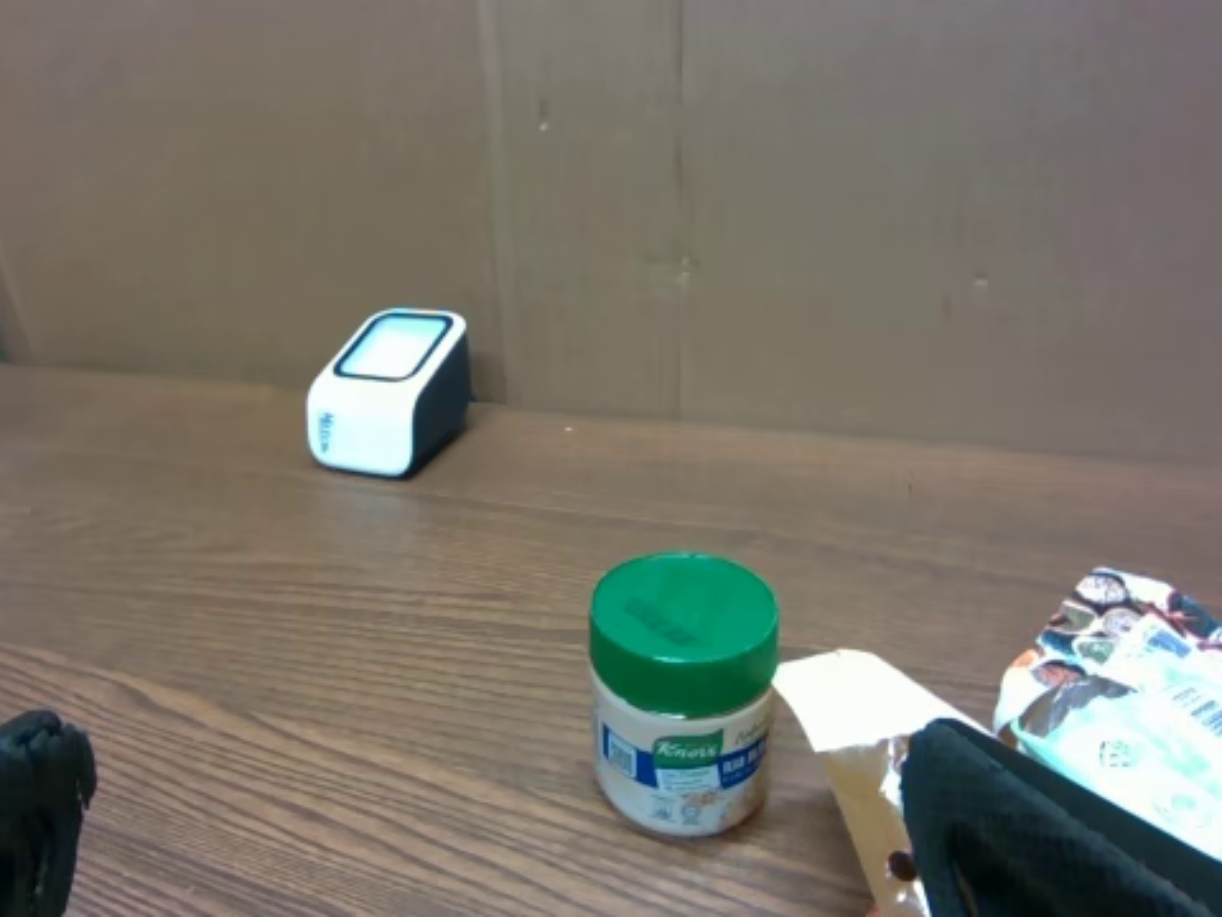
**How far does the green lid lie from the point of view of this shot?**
About 28.5 cm.

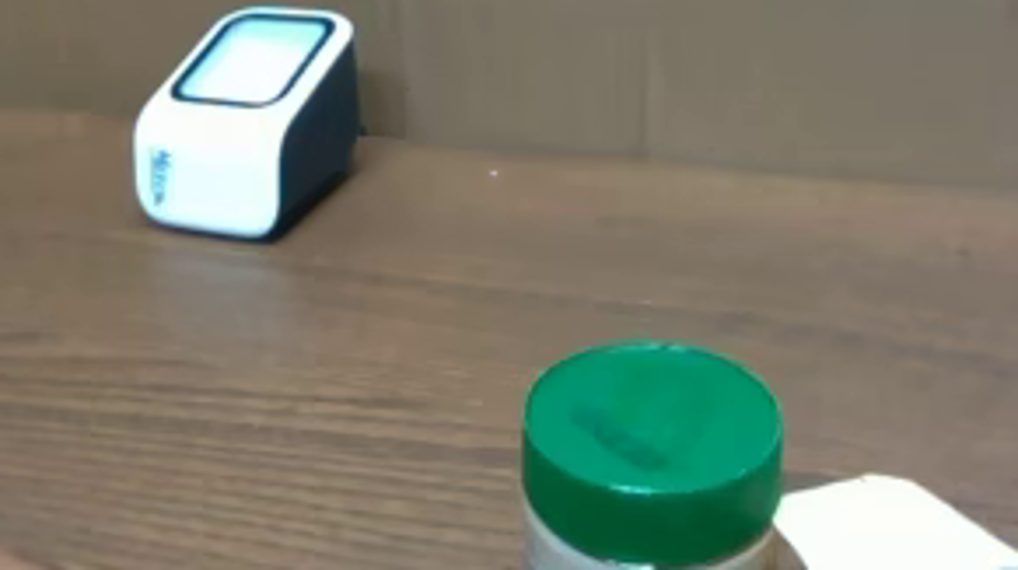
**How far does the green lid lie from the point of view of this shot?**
About 28.4 cm.

